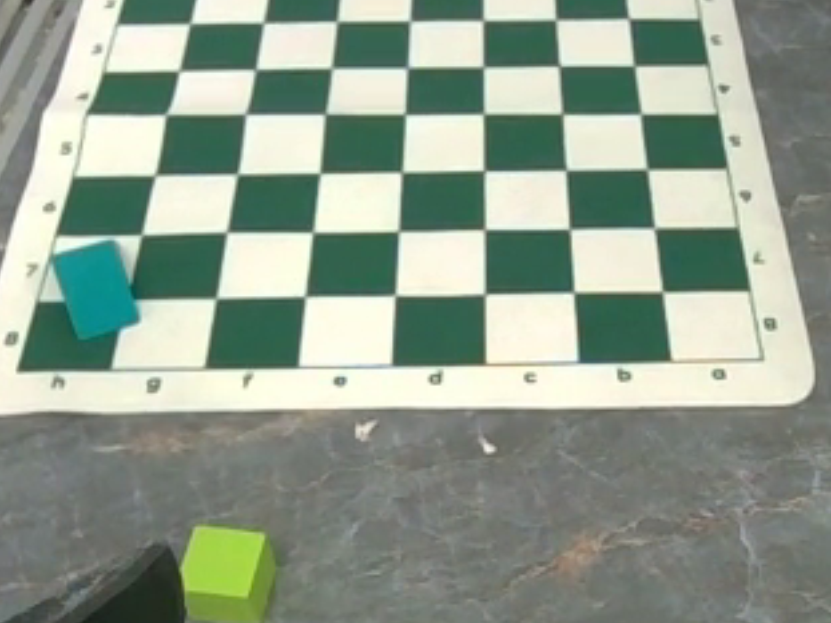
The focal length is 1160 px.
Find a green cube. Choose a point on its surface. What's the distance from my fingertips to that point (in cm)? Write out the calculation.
Where the fingertips would meet: at (513, 576), depth ≈ 14.9 cm
Green cube: at (231, 554), depth ≈ 38.3 cm
Forward = object depth − fingertip depth = 38.3 − 14.9 = 23.4 cm
Right of the fingertips ≈ -9.7 cm
Down from the fingertips ≈ 2.2 cm
Distance = √(forward² + right² + down²) = √(23.4² + (-9.7)² + 2.2²) = 25.4 cm
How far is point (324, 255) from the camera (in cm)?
49.2
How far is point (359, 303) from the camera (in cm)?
47.8
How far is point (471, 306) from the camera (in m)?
0.48
